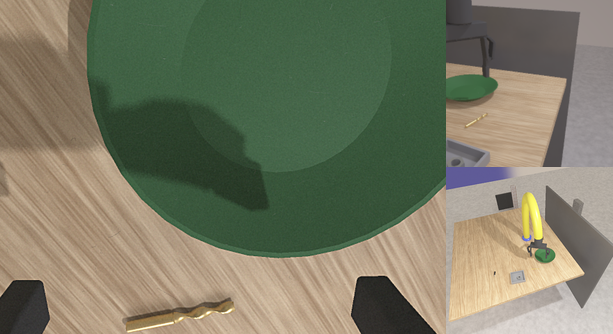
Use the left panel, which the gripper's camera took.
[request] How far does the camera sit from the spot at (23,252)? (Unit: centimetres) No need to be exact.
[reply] ~19 cm
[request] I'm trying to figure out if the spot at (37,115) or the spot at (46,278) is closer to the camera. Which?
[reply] the spot at (37,115)
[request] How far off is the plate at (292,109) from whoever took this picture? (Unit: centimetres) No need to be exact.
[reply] ~17 cm
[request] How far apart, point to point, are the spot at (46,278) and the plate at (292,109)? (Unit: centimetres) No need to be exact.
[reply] ~17 cm
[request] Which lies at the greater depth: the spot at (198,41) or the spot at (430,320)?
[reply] the spot at (430,320)
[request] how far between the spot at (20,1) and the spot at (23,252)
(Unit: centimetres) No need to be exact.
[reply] ~13 cm
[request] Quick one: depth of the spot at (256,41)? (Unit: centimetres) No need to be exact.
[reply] ~16 cm
